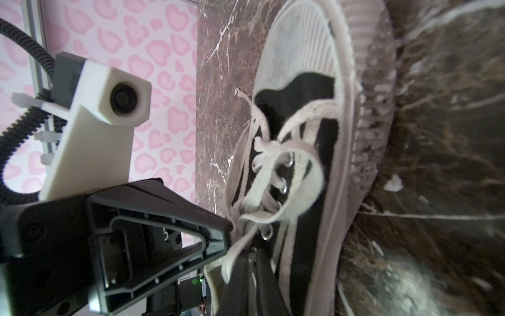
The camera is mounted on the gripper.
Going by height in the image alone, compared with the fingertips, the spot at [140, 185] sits higher.
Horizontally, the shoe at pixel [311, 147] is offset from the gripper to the right.
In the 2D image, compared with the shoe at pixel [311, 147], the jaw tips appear lower.
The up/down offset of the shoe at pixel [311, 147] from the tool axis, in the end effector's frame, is 5.7 centimeters up.
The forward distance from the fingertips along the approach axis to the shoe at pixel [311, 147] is 0.8 centimeters.
